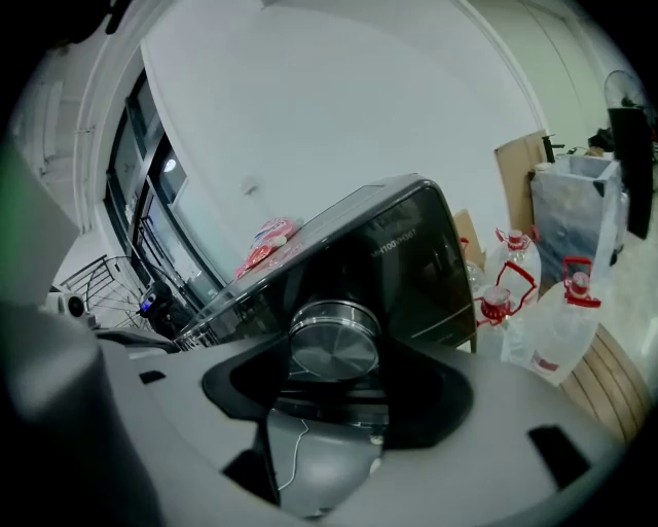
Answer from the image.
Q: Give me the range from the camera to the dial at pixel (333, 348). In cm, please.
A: Roughly 8.7 centimetres.
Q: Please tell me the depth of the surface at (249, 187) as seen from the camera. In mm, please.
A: Roughly 804 millimetres.
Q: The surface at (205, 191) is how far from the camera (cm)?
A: Roughly 84.1 centimetres.
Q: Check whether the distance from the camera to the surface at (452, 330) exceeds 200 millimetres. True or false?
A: False.
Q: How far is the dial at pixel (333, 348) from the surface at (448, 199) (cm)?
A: Roughly 93.5 centimetres.
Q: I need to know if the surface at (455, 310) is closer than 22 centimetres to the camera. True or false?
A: True.
